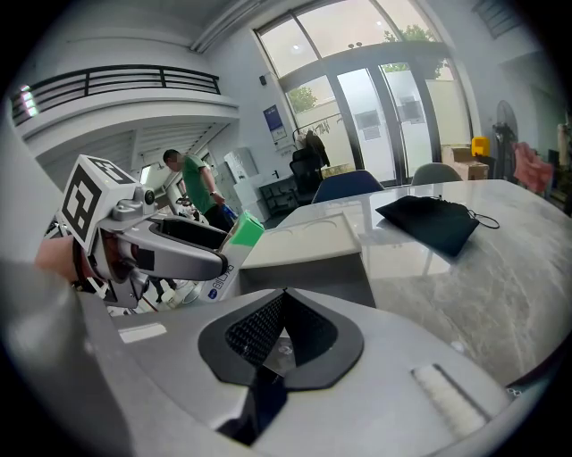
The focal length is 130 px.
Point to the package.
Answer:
(233, 239)

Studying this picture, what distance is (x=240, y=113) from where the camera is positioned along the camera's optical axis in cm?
229.1

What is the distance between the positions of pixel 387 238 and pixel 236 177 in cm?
299.9

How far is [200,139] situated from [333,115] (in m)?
3.274

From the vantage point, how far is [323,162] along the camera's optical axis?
2259mm

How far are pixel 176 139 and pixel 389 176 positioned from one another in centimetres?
454.6

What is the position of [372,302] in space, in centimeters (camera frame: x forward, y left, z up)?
(13.1, -10.2, -9.2)

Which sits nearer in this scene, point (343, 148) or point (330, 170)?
point (343, 148)

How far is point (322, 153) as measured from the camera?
7.064 feet

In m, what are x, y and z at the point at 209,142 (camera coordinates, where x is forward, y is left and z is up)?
(2.961, 1.985, 2.139)

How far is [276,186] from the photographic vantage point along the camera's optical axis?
8.673ft

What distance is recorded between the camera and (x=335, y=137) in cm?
206.7

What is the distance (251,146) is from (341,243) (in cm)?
301.8

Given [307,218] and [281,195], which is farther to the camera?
[281,195]

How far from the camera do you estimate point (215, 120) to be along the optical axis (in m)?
2.025

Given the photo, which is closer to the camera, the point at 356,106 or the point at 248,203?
the point at 356,106

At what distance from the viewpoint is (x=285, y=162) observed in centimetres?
249.0

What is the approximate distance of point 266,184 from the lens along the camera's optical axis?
8.600 feet
